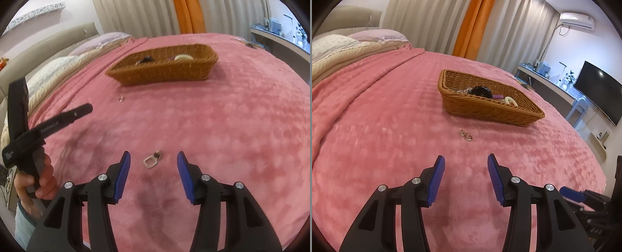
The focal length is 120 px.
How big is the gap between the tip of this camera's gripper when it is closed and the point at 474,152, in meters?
0.063

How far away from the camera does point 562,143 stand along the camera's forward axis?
324mm

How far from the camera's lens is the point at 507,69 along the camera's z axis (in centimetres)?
199.7

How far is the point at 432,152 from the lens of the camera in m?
0.168

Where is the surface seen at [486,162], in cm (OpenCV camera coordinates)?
(3.1, 5.4, 18.3)

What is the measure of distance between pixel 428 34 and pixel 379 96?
6.135 feet

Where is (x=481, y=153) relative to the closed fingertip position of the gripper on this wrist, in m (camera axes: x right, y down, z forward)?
(0.025, 0.007, 0.064)

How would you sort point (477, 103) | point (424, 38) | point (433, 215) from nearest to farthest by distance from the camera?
point (433, 215), point (477, 103), point (424, 38)

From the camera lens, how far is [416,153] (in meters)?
0.158

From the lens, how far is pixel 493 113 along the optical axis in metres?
0.261

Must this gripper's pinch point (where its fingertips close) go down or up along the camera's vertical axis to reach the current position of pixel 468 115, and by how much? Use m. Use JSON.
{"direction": "up", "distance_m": 0.063}

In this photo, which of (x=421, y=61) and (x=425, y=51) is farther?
(x=425, y=51)

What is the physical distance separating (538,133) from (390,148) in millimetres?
373

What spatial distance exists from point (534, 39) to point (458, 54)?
5.200 ft

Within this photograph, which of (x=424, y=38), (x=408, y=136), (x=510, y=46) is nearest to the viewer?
(x=408, y=136)

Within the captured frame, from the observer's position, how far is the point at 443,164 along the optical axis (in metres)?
0.116

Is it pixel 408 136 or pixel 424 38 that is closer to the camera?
pixel 408 136

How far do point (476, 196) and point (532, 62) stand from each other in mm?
2668

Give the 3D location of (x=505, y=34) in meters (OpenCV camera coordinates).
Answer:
(0.686, -1.674, 1.542)

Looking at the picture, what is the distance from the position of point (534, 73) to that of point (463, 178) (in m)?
2.017

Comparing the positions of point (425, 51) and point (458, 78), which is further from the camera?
point (425, 51)

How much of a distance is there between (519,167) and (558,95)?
1.984 m

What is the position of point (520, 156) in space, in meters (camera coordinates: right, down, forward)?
(0.105, 0.056, 0.214)

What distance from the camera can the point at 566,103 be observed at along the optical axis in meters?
1.311

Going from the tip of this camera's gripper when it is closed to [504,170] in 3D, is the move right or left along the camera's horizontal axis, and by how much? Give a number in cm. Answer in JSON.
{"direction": "right", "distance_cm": 3.2}

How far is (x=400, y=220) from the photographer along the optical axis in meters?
0.081

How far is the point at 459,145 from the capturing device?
0.638 ft
